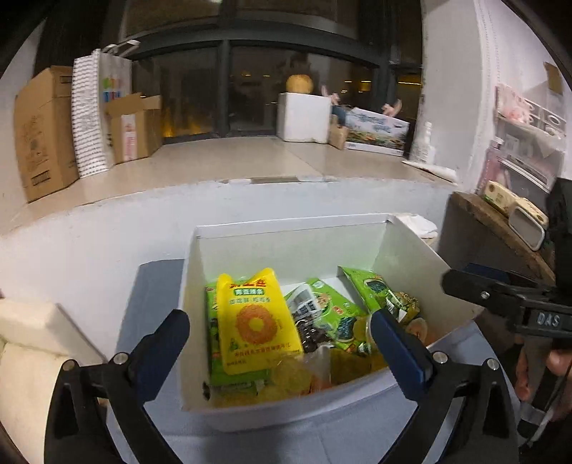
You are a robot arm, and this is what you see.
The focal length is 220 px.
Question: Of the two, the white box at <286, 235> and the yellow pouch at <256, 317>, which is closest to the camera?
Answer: the yellow pouch

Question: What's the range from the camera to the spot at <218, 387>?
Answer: approximately 18.5 centimetres

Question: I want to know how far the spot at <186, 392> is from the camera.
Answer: approximately 10.8 centimetres

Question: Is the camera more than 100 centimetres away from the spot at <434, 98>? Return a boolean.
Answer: false

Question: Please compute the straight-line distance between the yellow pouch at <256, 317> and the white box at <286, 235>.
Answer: approximately 11.0 centimetres

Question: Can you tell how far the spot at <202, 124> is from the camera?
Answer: approximately 73.8 centimetres

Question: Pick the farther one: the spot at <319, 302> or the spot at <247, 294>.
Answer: the spot at <319, 302>

